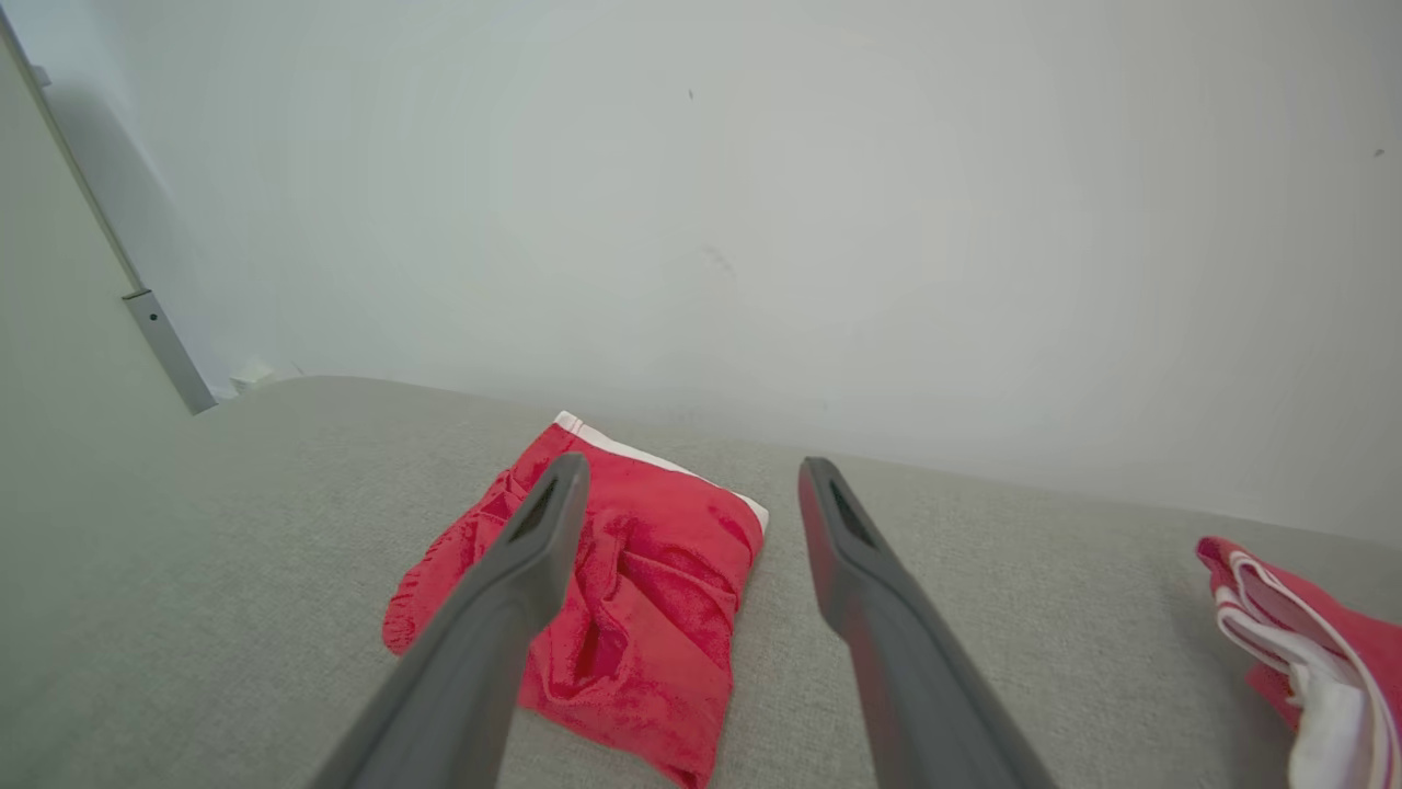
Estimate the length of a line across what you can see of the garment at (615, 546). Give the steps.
True size ≈ 13.5 cm
Edge pixels: (539, 711), (657, 458)
Size in pixels = √((657 - 539)² + (711 - 458)²) = 279 px
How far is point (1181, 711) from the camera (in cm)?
21.6
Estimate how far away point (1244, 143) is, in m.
0.375
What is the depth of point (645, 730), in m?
0.194
